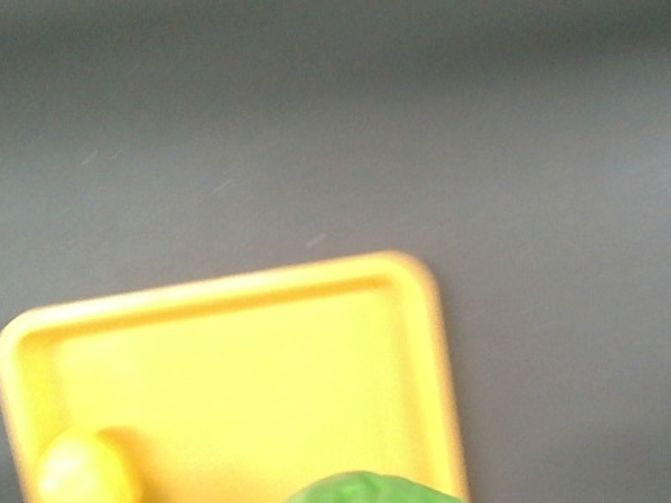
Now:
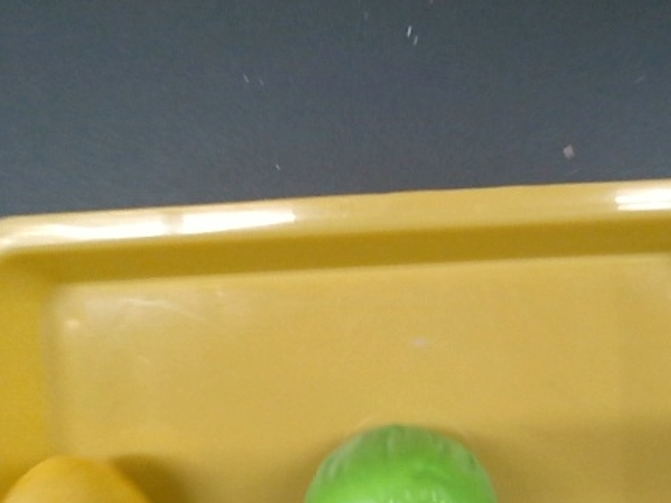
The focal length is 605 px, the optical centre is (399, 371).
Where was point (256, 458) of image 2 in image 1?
[173, 422]
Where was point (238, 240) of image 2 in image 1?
[144, 312]
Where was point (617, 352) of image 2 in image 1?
[355, 347]
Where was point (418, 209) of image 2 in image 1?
[230, 288]
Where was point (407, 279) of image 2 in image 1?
[239, 319]
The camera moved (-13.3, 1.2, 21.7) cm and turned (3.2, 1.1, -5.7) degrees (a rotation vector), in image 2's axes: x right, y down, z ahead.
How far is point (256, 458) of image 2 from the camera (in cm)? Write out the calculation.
Same point in image 1: (173, 422)
Lens distortion: small
Without the rotation = (173, 422) rotated by (-3.2, -1.1, 5.7) degrees = (153, 433)
Parallax in x = 153 − 256 = -103 px
Pixels from centre = 153 − 399 = -246 px
Depth = (focal length × move right − pixels from centre × move ahead) / parallax = (605 × (-13.3) − (-246) × 21.7) / (-103) = (-8046.5 − (-5338.2)) / (-103) = -2708.3 / (-103) = 26.3 cm
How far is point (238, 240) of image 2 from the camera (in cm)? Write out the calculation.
Same point in image 1: (144, 312)
Lens distortion: small
Without the rotation = (144, 312) rotated by (-3.2, -1.1, 5.7) degrees = (137, 320)
Parallax in x = 137 − 238 = -101 px
Pixels from centre = 137 − 399 = -262 px
Depth = (focal length × move right − pixels from centre × move ahead) / parallax = (605 × (-13.3) − (-262) × 21.7) / (-101) = (-8046.5 − (-5685.4)) / (-101) = -2361.1 / (-101) = 23.4 cm
